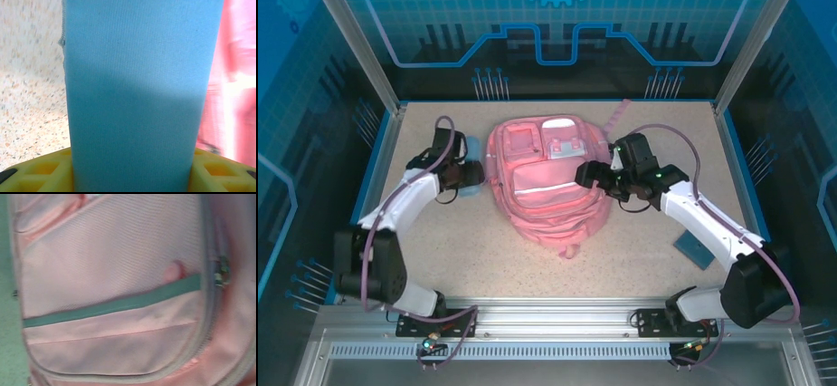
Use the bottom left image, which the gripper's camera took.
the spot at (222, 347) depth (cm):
14.3
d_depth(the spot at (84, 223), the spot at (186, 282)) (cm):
7.7
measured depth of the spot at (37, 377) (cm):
27.3
